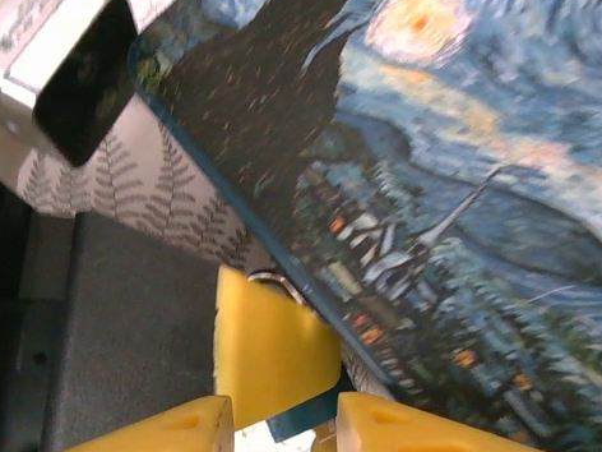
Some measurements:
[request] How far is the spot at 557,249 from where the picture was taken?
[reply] Roughly 3.6 in.
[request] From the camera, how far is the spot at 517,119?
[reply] Roughly 4.0 in.
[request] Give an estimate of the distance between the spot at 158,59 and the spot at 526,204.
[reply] Roughly 3.8 in.
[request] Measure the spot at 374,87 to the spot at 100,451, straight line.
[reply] Roughly 3.5 in.
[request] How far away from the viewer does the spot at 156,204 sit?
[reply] Roughly 8.2 in.
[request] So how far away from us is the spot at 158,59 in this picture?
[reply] Roughly 5.1 in.
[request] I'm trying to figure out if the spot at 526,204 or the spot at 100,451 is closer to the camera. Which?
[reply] The spot at 100,451.
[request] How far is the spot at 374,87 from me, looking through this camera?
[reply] Roughly 4.4 in.
